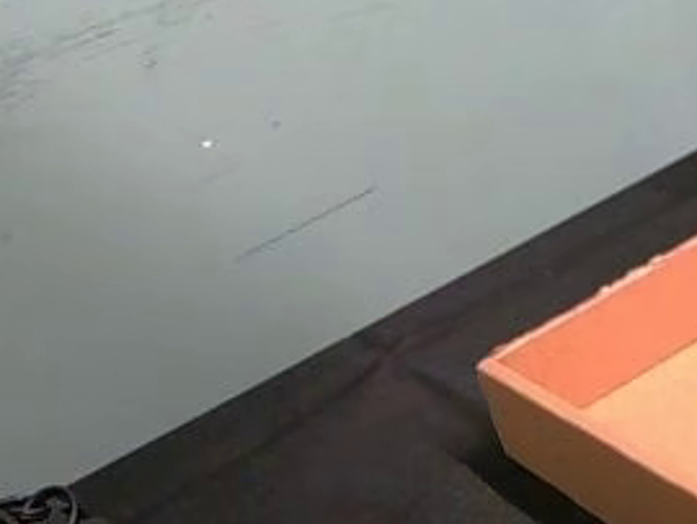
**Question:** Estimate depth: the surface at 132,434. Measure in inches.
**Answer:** 29.9 in

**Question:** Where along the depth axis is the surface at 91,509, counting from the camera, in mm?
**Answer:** 417 mm

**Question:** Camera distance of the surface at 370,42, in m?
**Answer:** 0.758 m

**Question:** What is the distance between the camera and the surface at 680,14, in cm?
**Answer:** 86.9 cm

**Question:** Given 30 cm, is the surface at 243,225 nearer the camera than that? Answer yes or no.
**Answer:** no

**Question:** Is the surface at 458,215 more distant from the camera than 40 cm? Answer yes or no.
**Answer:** yes

